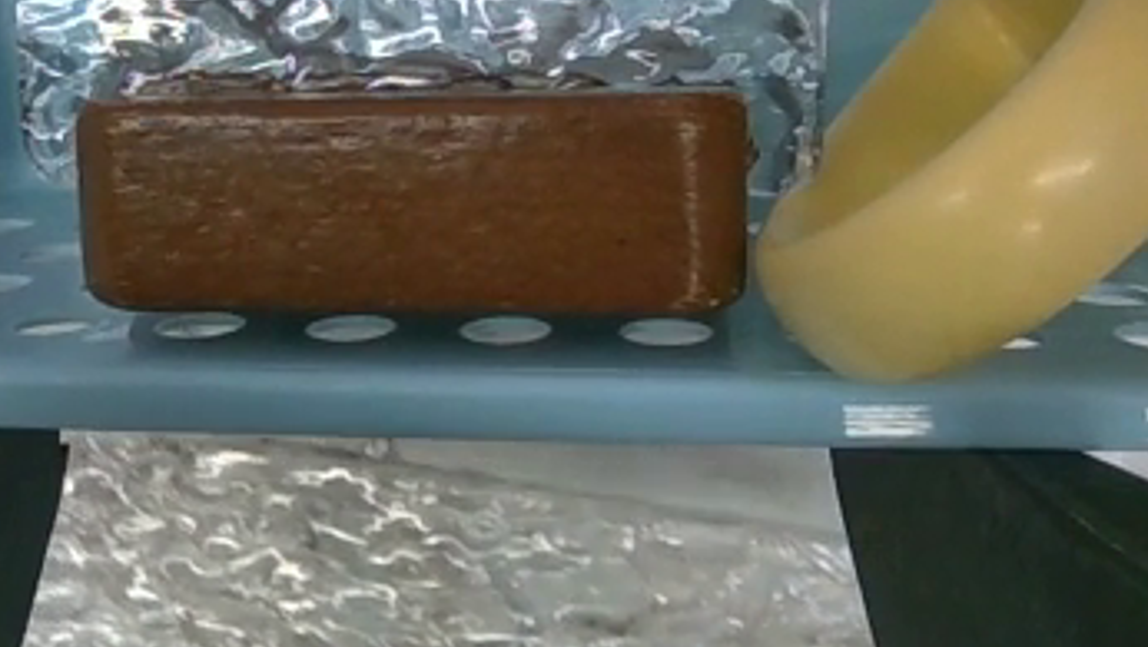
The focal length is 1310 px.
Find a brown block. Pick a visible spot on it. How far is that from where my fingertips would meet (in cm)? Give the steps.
Where the fingertips would meet: pixel (443, 379), depth ≈ 14.9 cm
Brown block: pixel (413, 204), depth ≈ 10.7 cm
Forward = object depth - fingertip depth = 10.7 - 14.9 = -4.2 cm
Right of the fingertips ≈ -0.1 cm
Down from the fingertips ≈ -2.0 cm
Straight-line distance = √(forward² + right² + down²) = √((-4.2)² + (-0.1)² + (-2.0)²) = 4.7 cm
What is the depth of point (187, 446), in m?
0.202
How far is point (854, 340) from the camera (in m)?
0.100
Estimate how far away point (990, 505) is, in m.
0.100
